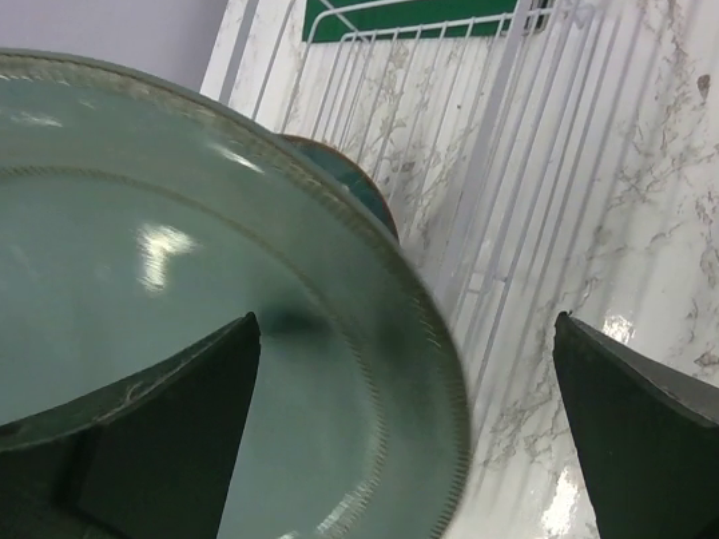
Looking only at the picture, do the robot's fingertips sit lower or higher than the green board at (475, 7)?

lower

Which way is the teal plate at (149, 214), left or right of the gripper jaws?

left

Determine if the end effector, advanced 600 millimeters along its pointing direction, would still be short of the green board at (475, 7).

no

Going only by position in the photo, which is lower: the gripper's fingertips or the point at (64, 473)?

the point at (64, 473)

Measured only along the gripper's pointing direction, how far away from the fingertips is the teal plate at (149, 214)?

roughly 17 millimeters

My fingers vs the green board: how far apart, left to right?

57 millimeters to the right

